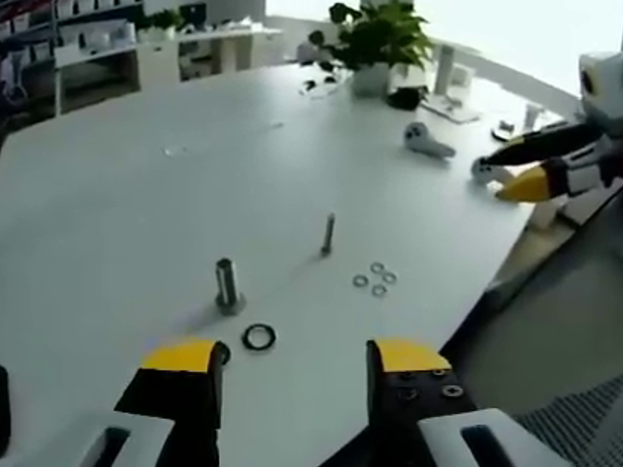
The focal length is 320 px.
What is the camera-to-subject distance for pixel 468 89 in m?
1.35

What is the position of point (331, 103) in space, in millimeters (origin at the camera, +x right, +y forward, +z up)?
(66, 914, 391)

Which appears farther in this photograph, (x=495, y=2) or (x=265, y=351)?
(x=495, y=2)

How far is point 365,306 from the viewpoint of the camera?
359mm

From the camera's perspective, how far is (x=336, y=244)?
0.44 meters

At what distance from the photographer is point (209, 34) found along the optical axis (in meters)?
2.65

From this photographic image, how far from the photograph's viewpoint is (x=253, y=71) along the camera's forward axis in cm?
119.8

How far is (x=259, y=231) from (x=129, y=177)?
0.960 ft

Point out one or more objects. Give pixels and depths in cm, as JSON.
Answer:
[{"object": "potted plant", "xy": [374, 37], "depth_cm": 85.4}, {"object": "short threaded stud", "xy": [328, 235], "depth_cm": 39.8}, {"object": "white table", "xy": [132, 210], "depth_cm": 45.0}, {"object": "metal cylinder", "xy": [227, 283], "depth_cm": 30.8}]

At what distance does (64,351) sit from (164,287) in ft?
0.49

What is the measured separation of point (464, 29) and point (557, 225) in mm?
1663

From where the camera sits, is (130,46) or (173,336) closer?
(173,336)

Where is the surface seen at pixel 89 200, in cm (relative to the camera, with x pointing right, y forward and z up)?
(-38.3, 45.8, 4.9)

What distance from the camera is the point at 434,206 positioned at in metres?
0.52

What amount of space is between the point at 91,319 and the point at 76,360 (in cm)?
5.6

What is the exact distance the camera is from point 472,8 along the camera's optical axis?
5.969 ft

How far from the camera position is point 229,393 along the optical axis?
0.871 feet

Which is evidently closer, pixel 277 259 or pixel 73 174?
pixel 277 259
